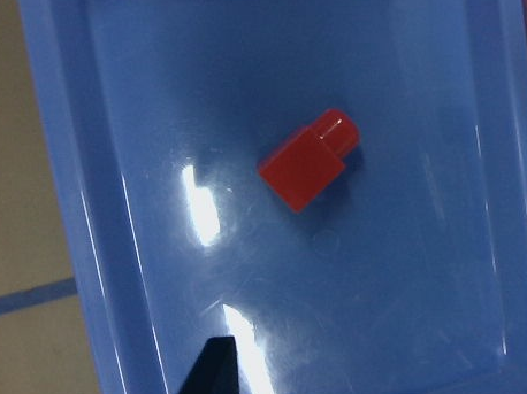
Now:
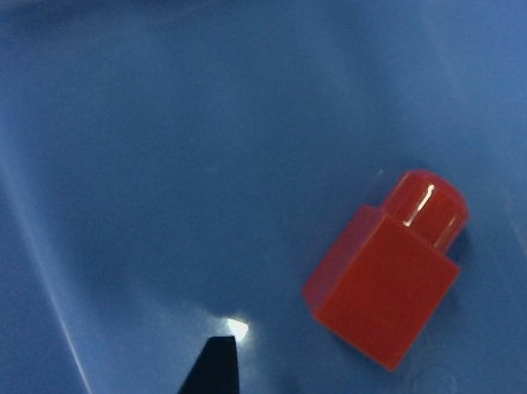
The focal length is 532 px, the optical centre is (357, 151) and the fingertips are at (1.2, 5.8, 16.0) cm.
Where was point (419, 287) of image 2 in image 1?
[320, 170]
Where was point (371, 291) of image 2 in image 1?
[293, 165]
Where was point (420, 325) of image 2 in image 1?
[317, 191]
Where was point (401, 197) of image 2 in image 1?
[321, 122]
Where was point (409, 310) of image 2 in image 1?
[312, 181]
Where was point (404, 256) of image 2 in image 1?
[315, 151]
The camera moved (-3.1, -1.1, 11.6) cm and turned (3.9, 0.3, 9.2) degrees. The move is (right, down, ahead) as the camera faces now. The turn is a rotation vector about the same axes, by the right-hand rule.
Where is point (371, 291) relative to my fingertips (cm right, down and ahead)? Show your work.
In image 1: (293, 165)
Lens distortion: small
Without the rotation = (293, 165) rotated by (-3.9, -0.3, -9.2) degrees = (296, 212)
Shift in y = 212 - 291 = -79 px
Pixels from centre = 212 - 151 = 61 px
Depth = (focal length * move down - pixels from centre * move ahead) / shift = (532 * (-1.1) - 61 * 11.6) / (-79) = (-585.2 - 707.6) / (-79) = -1292.8 / (-79) = 16.4 cm
Right of the camera = (x - centre x) * depth / focal length = (371 - 357) * 16.4 / 532 = 0.4 cm
Down from the camera = (y - centre y) * depth / focal length = (291 - 151) * 16.4 / 532 = 4.3 cm
From the fingertips = (right, down, depth) - fingertips = (0.4, 4.3, 16.4) - (1.2, 5.8, 16.0) = (-0.8, -1.5, 0.4) cm
Is that point where the fingertips would close? maybe
